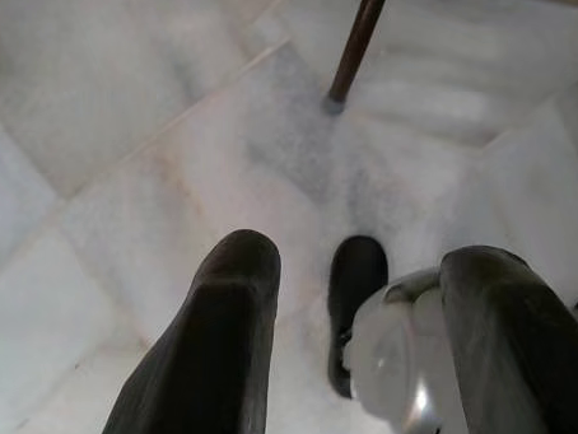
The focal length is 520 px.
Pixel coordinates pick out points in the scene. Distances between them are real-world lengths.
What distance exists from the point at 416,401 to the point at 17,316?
1.830ft

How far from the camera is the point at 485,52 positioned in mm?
633

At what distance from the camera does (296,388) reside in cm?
63.8

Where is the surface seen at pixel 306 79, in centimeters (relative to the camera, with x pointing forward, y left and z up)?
(63.6, -2.1, 16.7)

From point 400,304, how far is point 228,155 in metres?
0.389

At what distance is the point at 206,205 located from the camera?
642mm

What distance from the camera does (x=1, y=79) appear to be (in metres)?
0.651

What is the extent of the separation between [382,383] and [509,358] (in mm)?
260

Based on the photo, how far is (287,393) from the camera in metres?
0.638

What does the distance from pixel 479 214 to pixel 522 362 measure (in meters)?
0.605

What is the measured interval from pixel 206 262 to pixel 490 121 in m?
0.613

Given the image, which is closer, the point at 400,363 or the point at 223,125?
the point at 400,363

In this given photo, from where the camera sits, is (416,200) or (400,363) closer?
(400,363)

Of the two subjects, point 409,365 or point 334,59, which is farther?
point 334,59

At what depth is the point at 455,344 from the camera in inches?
3.83

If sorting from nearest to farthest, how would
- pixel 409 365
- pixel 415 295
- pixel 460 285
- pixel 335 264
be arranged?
1. pixel 460 285
2. pixel 409 365
3. pixel 415 295
4. pixel 335 264

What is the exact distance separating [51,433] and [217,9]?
557 mm

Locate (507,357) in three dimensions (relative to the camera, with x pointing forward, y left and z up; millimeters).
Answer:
(68, -30, -19)

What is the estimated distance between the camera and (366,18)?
492 mm

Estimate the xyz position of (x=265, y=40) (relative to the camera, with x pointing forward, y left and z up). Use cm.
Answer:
(63.8, 2.8, 21.4)

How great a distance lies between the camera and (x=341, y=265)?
615 millimetres

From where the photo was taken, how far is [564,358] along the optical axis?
6.3cm

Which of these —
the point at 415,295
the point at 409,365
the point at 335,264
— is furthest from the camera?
the point at 335,264
